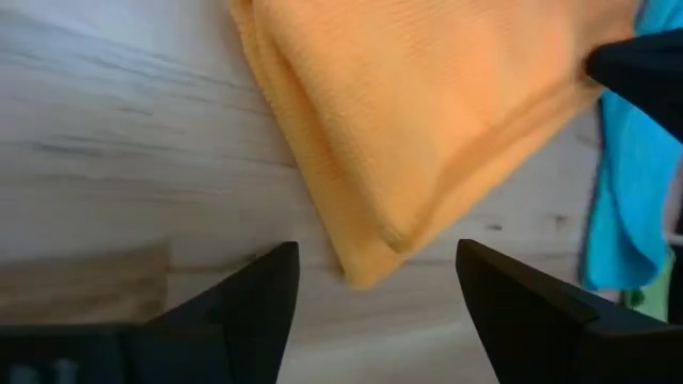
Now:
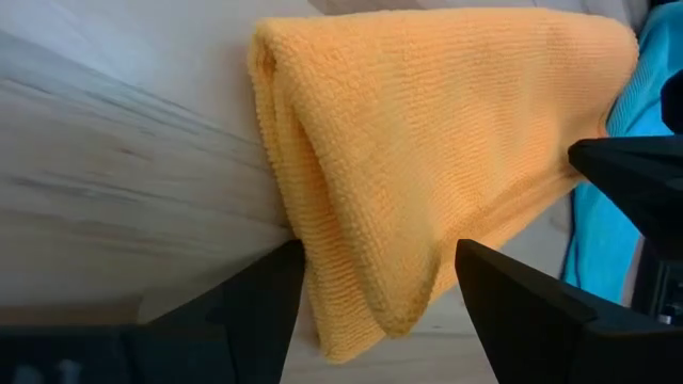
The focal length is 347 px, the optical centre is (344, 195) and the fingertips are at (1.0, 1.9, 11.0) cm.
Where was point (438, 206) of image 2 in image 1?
[442, 127]
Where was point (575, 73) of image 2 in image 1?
out of view
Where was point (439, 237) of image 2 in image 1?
[445, 159]
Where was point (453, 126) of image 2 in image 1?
[450, 42]
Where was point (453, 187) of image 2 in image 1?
[457, 106]
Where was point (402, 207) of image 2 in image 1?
[402, 130]
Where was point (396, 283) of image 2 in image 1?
[400, 207]
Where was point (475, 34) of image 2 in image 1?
out of view
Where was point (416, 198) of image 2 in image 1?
[416, 120]
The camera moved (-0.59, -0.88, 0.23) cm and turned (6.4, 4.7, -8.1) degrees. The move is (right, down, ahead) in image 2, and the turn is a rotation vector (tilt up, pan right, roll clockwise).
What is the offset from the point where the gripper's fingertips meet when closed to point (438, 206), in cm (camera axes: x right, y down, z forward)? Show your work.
Same point in image 1: (442, 127)
Lens distortion: small
Corrected for the turn = (442, 127) rotated by (-6.4, -4.7, 8.1) degrees = (416, 179)
Parallax in y = 179 - 206 = -27 px
Pixels from centre = 179 - 195 = -16 px
Depth = (focal length × move down - pixels from centre × move ahead) / parallax = (347 × (-0.88) - (-16) × 0.23) / (-27) = (-305.36 - (-3.68)) / (-27) = -301.68 / (-27) = 11.2 cm
Right of the camera = (x - centre x) × depth / focal length = (438 - 344) × 11.2 / 347 = 3.0 cm
Down from the camera = (y - centre y) × depth / focal length = (206 - 195) × 11.2 / 347 = 0.4 cm
From the fingertips = (right, down, depth) - fingertips = (3.0, 0.4, 11.2) - (1.0, 1.9, 11.0) = (2.0, -1.5, 0.2) cm
Between the fingers? maybe
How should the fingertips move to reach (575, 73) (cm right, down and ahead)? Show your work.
Same point in image 1: out of view, so can't triangulate
Depth ≈ 16.0 cm
Right of the camera ≈ 10.8 cm
Down from the camera ≈ -5.7 cm
From the fingertips = (right, down, depth) - fingertips = (10.8, -5.7, 16.0) - (1.0, 1.9, 11.0) = (9.8, -7.6, 5.0) cm
Between the fingers? no
